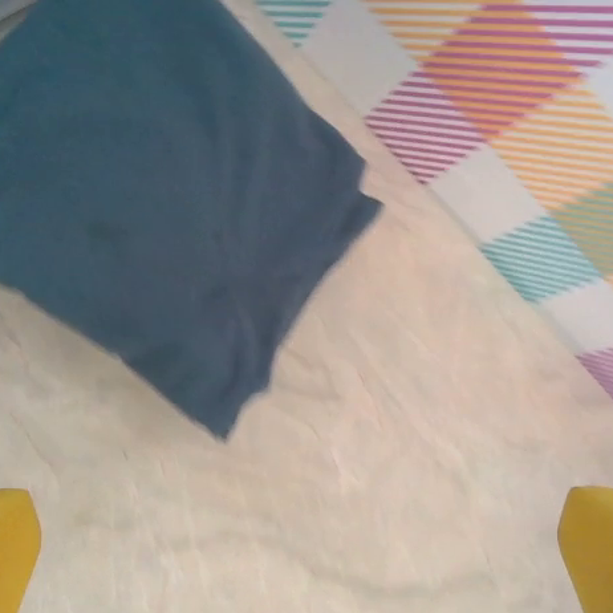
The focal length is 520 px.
To line the gripper up with the blue cloth at pixel (x=129, y=166), it needs to move 0.094 m left.
In the gripper's forward direction, the gap from the tips to the blue cloth at pixel (x=129, y=166) measures 0.236 m.
